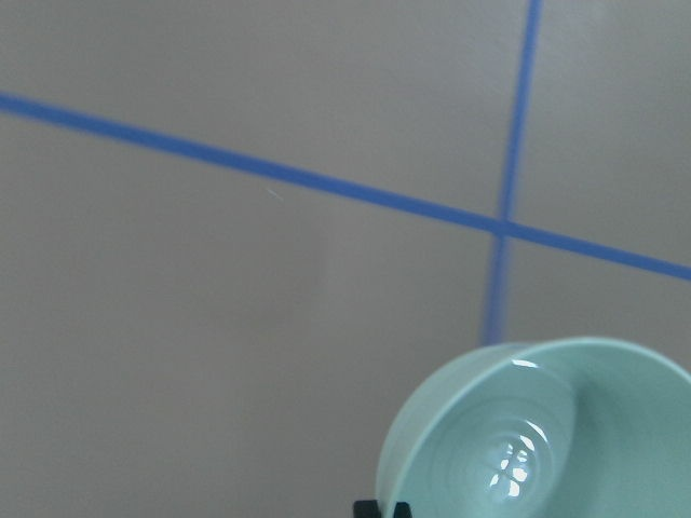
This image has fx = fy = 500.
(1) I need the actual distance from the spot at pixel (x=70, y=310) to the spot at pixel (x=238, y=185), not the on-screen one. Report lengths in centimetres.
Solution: Approx. 11.7 centimetres.
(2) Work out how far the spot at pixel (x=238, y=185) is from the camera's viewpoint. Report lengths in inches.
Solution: Approx. 11.9 inches.
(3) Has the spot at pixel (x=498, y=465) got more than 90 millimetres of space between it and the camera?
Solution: Yep.
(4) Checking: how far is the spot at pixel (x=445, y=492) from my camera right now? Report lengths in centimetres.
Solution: Approx. 20.3 centimetres.
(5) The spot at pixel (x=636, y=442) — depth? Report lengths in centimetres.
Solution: Approx. 19.4 centimetres.
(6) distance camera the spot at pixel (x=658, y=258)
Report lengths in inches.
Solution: Approx. 14.6 inches.
